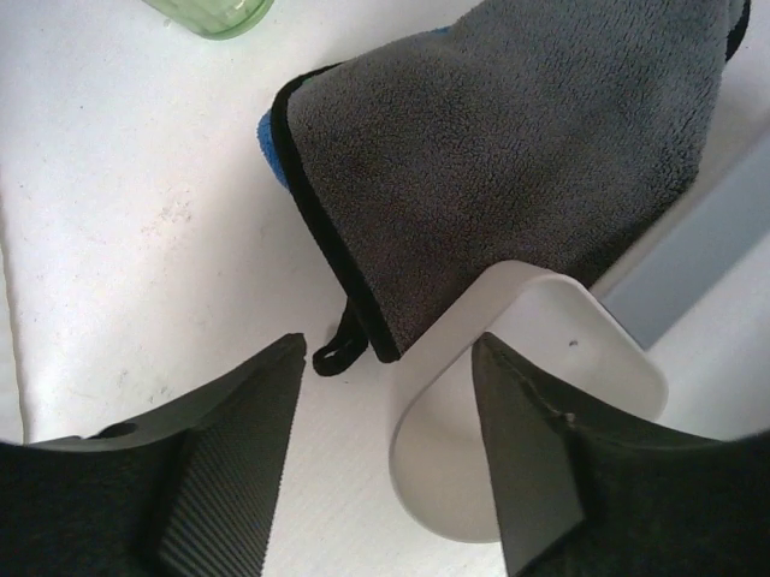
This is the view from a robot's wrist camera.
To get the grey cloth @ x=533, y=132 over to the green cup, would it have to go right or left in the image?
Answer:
Left.
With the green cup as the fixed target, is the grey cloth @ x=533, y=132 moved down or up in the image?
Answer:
Up.
